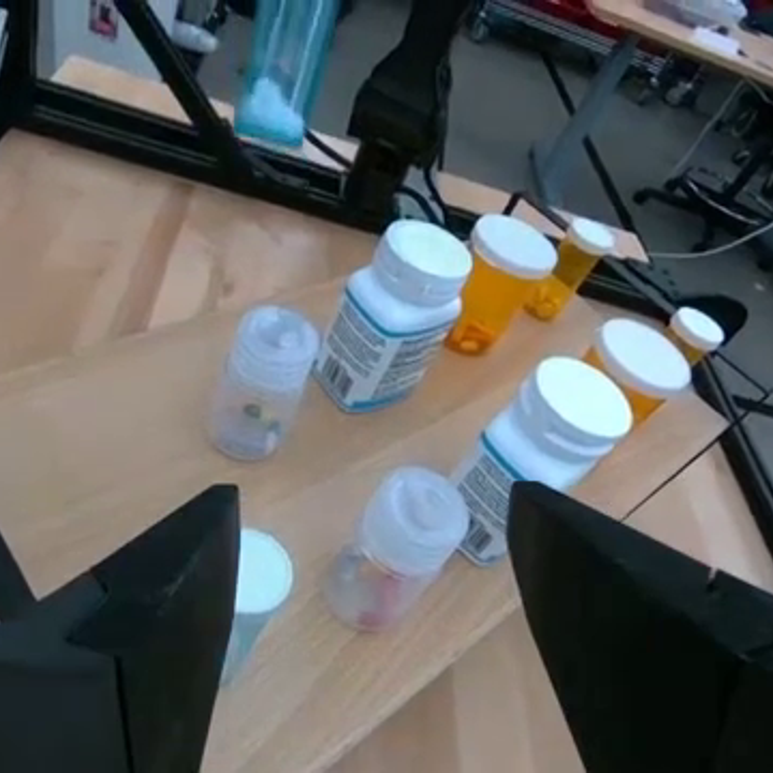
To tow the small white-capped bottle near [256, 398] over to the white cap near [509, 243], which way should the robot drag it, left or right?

Right.

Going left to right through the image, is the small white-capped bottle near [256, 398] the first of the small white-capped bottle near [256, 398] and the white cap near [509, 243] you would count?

Yes.

